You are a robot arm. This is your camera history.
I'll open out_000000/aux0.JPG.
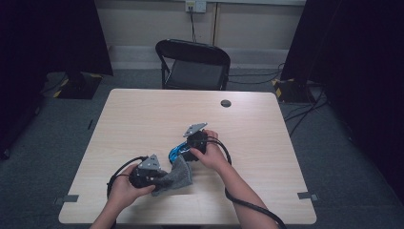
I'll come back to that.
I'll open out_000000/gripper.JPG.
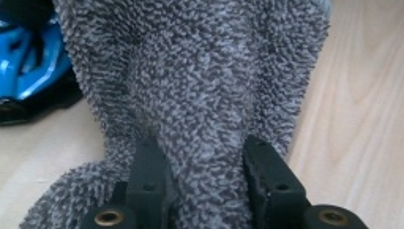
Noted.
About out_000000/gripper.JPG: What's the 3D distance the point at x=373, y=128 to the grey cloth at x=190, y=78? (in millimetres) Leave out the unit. 129
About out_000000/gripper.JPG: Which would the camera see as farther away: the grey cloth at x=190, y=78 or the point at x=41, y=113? point at x=41, y=113
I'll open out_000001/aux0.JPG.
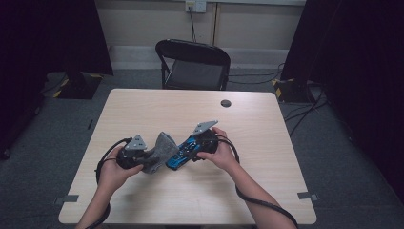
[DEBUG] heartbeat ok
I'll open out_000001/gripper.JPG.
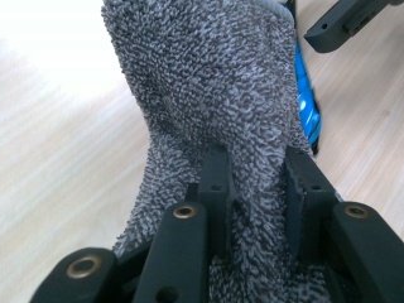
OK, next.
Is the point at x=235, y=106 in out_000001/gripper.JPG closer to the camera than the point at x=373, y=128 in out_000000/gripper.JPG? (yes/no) yes
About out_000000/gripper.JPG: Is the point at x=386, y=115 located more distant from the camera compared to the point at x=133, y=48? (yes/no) yes
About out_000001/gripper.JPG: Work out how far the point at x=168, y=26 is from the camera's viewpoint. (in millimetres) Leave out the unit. 92
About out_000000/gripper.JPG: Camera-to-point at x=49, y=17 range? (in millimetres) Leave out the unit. 146
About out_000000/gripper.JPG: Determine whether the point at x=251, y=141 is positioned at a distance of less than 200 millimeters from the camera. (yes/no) yes
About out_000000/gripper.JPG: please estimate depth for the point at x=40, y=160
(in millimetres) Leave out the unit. 139
